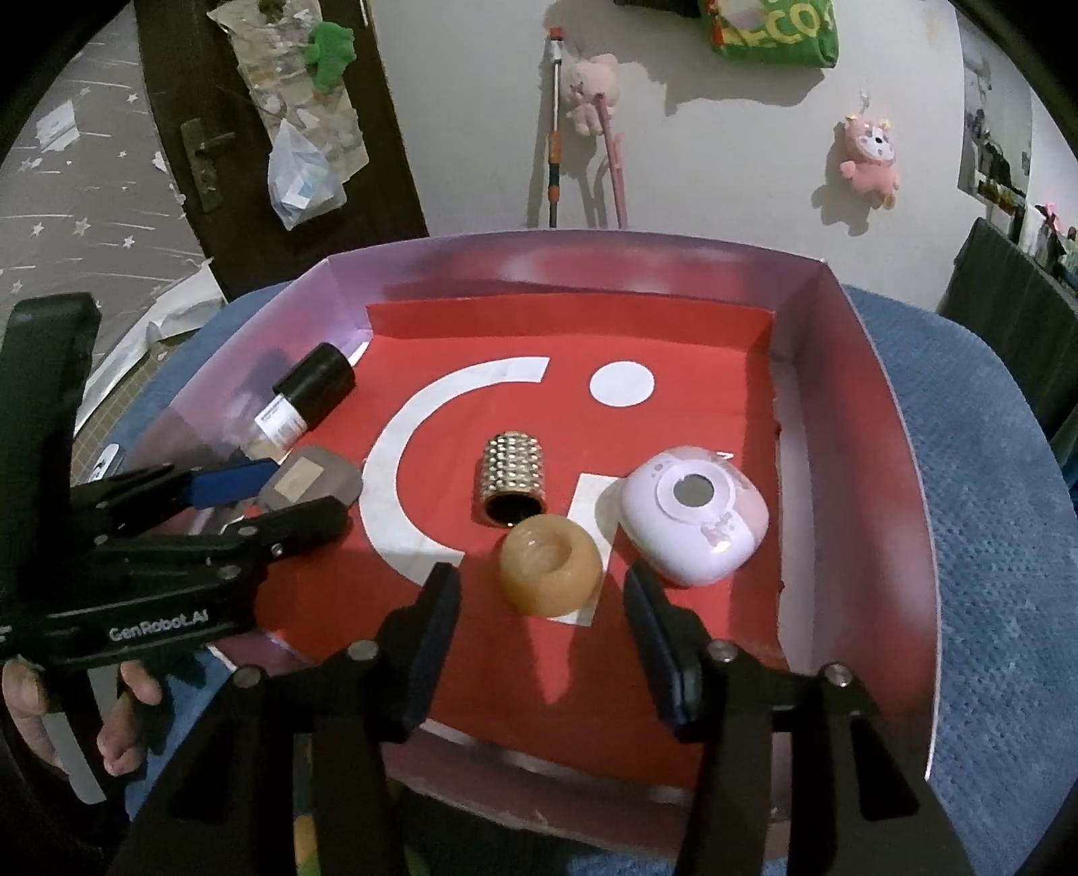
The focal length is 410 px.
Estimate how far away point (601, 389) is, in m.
0.20
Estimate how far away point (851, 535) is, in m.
0.10
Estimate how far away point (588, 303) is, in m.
0.21
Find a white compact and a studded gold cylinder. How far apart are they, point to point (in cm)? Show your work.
White compact: at (694, 515), depth: about 12.3 cm
Studded gold cylinder: at (511, 472), depth: about 15.1 cm
Gap across the image: about 6.1 cm
Depth gap = 15.1 - 12.3 = 2.8 cm
Straight-line distance = sqrt(gap across the image^2 + depth gap^2) = sqrt(6.1^2 + 2.8^2) = 6.7 cm
